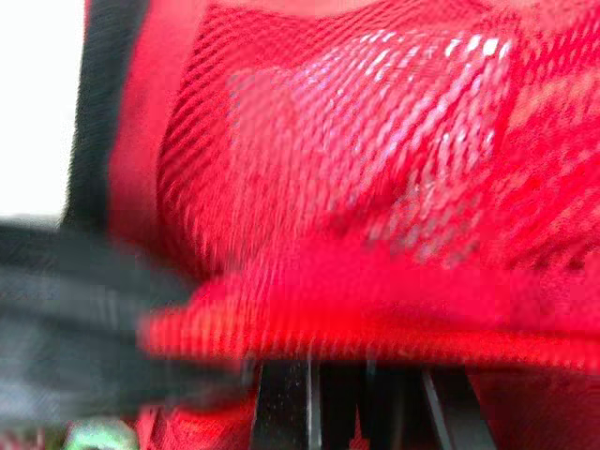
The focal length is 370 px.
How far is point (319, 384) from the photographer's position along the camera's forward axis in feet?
0.195

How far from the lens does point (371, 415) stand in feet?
0.212

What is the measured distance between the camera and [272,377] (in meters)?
0.060

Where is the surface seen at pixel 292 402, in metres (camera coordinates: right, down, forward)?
(-0.001, 0.028, 0.057)

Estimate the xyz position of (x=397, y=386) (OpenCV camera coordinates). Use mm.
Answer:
(17, 28, 63)

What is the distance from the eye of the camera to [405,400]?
62mm

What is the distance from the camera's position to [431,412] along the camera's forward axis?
2.23 inches

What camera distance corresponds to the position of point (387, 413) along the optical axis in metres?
0.063

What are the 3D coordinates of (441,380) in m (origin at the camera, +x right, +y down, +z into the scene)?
(0.023, 0.025, 0.060)

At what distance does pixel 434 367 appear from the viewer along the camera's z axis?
6.1 cm

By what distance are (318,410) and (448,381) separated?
2.2 cm

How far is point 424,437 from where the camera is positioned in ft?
0.193

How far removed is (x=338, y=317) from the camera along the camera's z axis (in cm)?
6.4
